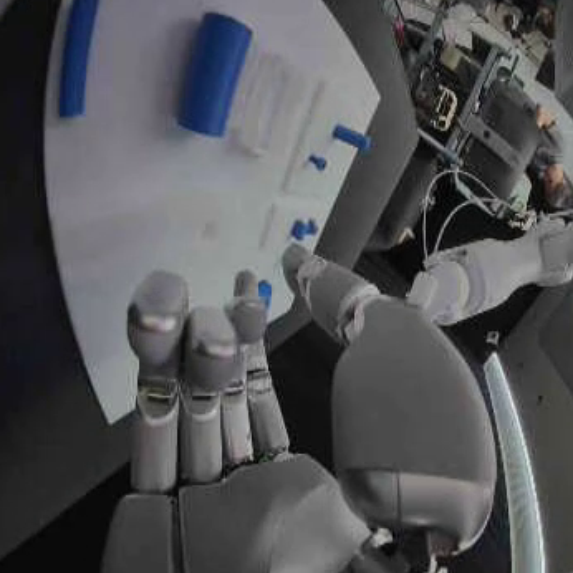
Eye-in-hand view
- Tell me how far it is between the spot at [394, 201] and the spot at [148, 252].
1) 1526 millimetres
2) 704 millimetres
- 1) 1526 millimetres
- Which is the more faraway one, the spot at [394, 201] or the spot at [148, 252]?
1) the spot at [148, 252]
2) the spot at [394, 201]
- 2) the spot at [394, 201]
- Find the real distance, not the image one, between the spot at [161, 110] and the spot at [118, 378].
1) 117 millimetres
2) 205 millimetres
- 2) 205 millimetres
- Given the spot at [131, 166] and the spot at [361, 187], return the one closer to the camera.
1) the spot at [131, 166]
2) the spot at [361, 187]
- 1) the spot at [131, 166]
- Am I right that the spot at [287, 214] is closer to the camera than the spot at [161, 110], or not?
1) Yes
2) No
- 2) No
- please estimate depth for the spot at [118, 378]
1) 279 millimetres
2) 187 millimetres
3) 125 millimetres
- 2) 187 millimetres
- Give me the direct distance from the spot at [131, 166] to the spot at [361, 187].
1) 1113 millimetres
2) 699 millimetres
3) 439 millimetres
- 3) 439 millimetres
